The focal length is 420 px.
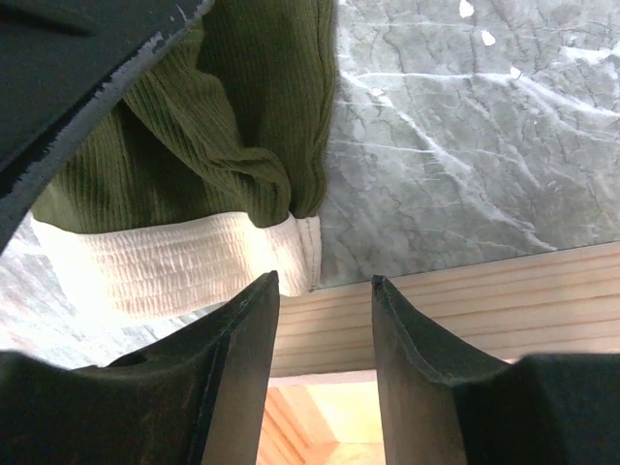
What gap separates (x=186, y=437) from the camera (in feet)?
0.211

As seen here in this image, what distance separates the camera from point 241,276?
0.589ft

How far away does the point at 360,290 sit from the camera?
0.594ft

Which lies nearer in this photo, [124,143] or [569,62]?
[569,62]

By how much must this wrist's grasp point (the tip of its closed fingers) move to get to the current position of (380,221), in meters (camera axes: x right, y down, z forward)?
(0.023, -0.022, 0.016)

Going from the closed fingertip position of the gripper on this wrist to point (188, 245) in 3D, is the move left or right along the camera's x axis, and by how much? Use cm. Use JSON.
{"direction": "left", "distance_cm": 5.0}

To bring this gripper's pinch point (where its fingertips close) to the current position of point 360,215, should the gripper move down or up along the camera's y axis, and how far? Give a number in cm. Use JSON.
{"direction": "up", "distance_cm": 2.5}

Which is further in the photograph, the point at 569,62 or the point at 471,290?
the point at 471,290

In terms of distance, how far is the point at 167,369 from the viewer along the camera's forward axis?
0.217 ft

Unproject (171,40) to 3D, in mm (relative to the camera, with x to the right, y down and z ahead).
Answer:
(-28, -40, 88)

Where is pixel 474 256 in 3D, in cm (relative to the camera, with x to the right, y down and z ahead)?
(6.5, 0.9, 16.2)

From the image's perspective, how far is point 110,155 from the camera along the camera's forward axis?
0.144 meters

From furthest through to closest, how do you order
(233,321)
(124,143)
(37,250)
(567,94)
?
(37,250) → (124,143) → (567,94) → (233,321)

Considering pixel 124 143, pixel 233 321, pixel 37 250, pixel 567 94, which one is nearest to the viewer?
pixel 233 321

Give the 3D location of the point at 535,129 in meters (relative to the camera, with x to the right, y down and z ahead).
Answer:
(0.073, -0.033, 0.130)

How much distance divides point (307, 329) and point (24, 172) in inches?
5.02

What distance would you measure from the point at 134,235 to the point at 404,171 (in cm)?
9.8

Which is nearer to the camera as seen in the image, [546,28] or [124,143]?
[546,28]

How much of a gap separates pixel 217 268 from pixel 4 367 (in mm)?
136

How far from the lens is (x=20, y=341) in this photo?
11.60 inches

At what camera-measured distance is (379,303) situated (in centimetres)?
11.4

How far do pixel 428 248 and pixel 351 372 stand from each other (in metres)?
0.057

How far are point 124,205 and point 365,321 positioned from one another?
0.097m

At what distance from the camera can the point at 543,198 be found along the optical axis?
141 mm

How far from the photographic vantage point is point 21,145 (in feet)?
0.222

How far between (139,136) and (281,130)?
0.157 feet

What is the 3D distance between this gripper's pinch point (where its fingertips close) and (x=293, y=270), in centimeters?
2.8
